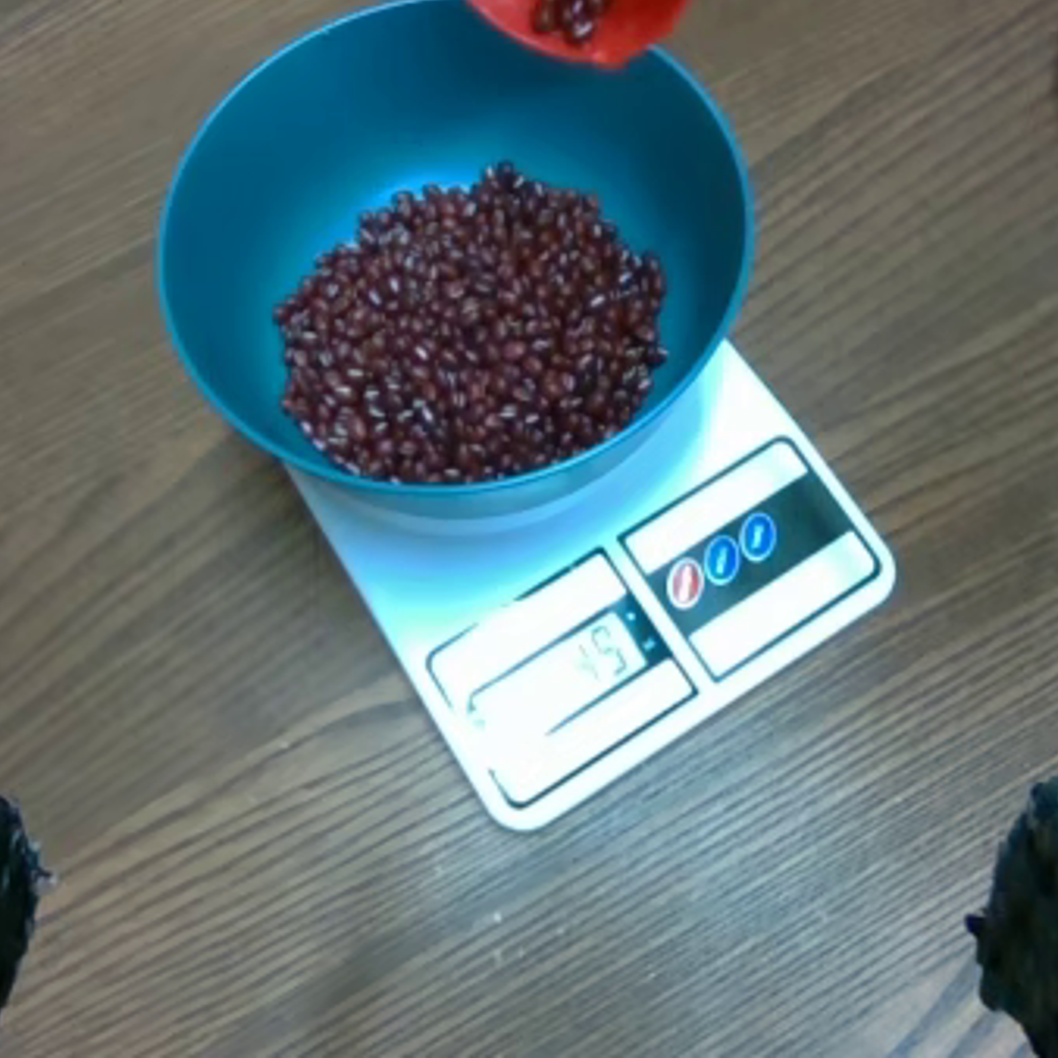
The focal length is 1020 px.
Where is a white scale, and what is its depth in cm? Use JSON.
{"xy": [590, 618], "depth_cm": 32.4}
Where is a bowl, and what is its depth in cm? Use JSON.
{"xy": [402, 101], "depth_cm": 34.0}
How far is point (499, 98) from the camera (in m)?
0.34
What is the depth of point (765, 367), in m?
0.38
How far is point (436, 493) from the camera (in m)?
0.26
